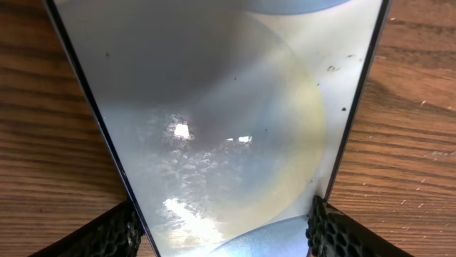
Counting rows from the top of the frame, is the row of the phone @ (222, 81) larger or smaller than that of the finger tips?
smaller
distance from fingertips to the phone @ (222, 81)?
5.6 centimetres
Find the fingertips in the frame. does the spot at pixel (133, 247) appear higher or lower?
lower
